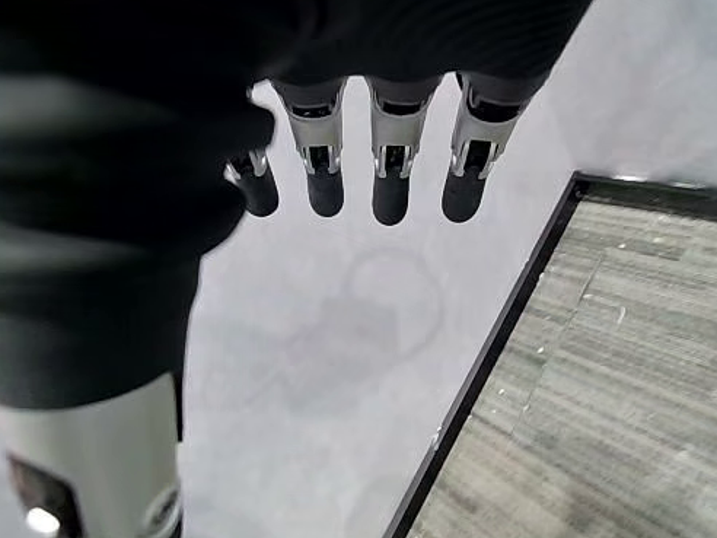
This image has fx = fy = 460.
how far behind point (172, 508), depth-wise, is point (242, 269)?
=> 282 mm
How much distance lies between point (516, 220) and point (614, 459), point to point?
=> 315 mm
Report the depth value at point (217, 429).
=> 384 mm
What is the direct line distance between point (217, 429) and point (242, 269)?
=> 143 mm
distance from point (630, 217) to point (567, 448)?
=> 330 mm
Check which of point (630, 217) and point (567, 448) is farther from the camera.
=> Point (630, 217)
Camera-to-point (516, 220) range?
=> 603 mm
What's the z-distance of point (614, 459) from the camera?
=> 532 mm
